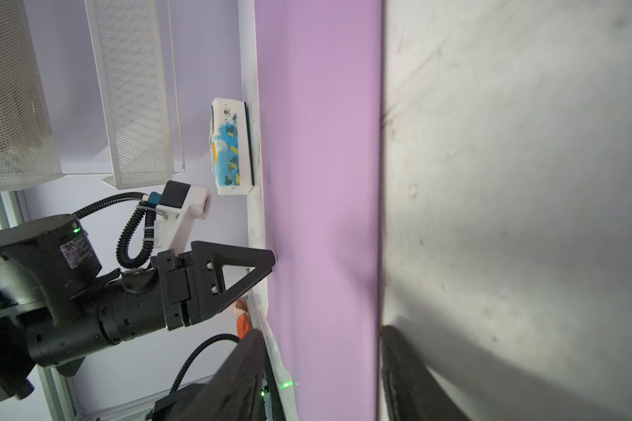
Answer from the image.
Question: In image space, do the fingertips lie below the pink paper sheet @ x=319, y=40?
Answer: Yes.

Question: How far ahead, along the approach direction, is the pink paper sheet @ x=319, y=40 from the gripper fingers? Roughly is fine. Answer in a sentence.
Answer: To be level with the pink paper sheet, the gripper must still advance 8 cm.

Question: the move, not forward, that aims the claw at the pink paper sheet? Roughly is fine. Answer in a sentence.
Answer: Depth aside, aligning with the pink paper sheet needs a move of 0 cm to the right and 10 cm up.

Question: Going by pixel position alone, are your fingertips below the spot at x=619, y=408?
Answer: No.

